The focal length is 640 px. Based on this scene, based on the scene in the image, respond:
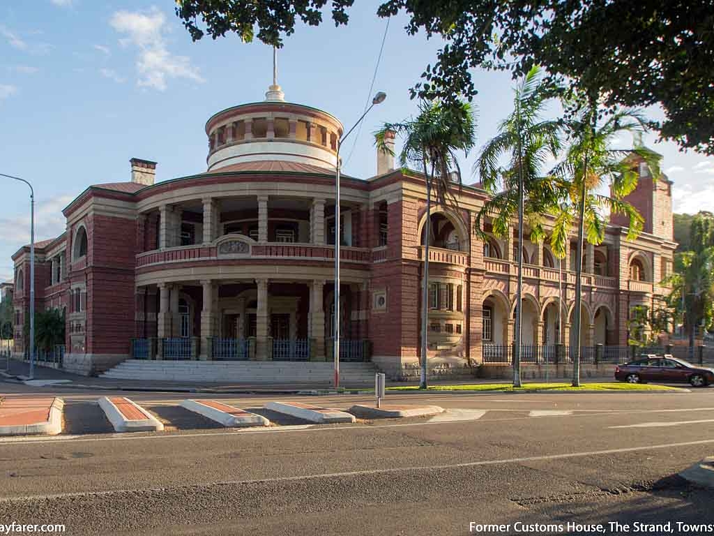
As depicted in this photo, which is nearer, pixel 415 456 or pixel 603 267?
pixel 415 456

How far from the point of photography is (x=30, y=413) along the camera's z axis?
12.9m

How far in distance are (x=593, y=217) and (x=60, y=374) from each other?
92.7ft

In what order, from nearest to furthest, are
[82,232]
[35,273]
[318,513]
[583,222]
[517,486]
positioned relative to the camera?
[318,513]
[517,486]
[583,222]
[82,232]
[35,273]

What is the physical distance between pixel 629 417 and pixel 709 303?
38.6m

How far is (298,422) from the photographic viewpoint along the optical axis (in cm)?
1316

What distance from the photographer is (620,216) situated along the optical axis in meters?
52.2

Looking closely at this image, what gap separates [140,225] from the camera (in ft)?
115

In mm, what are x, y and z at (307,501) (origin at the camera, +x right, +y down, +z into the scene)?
(-516, 2444, 6731)

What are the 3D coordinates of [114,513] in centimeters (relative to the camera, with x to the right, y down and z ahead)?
(-233, 236, 613)

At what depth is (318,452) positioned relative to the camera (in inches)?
375

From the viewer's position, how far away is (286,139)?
36.9m

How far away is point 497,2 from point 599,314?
40.9 metres

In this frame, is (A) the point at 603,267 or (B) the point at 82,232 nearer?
(B) the point at 82,232

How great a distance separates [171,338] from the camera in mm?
31894

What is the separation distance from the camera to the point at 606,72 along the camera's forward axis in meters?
9.67

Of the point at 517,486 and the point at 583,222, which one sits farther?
the point at 583,222

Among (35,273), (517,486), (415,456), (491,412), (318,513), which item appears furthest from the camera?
(35,273)

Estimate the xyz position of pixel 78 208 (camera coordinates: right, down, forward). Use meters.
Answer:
(-16.12, -3.45, 36.81)

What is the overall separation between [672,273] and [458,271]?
29.5m

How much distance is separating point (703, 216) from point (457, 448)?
67.3m

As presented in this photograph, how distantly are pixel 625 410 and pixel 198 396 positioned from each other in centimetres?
1370

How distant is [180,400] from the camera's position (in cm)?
1766
